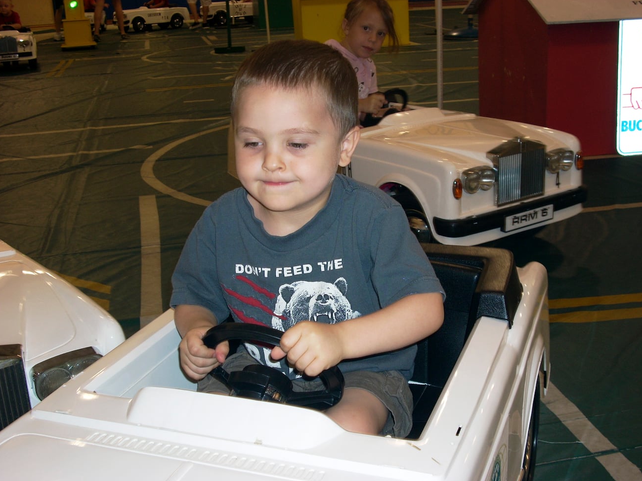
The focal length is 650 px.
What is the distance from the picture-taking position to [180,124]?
695 cm

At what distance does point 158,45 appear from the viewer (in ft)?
46.0

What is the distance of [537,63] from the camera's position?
4924 millimetres

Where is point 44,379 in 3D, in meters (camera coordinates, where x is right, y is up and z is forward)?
(-0.62, -0.31, 1.45)

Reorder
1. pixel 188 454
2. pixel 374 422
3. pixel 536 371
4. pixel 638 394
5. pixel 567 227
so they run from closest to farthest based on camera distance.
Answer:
pixel 188 454, pixel 374 422, pixel 536 371, pixel 638 394, pixel 567 227

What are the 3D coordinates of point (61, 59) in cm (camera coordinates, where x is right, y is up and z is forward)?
(-508, 355, 1263)

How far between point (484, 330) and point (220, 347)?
1.82 ft

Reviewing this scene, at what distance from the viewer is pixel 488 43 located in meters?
5.50

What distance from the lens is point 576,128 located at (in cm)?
503

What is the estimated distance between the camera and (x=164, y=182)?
16.5 ft

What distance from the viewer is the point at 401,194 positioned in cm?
320

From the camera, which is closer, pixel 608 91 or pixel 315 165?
pixel 315 165

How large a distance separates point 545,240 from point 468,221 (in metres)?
0.86

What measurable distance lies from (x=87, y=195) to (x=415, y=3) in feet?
59.2

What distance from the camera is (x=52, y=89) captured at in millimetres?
9267

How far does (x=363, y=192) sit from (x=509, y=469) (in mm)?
682

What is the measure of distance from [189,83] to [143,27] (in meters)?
9.33

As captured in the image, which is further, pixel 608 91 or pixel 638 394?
pixel 608 91

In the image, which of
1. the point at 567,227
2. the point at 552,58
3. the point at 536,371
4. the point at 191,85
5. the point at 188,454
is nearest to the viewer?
the point at 188,454

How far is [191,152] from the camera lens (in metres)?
5.81

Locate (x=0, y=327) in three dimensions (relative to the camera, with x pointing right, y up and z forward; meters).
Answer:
(-0.76, -0.20, 1.52)

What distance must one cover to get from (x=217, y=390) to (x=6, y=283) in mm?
665

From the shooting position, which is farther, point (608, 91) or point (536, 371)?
point (608, 91)
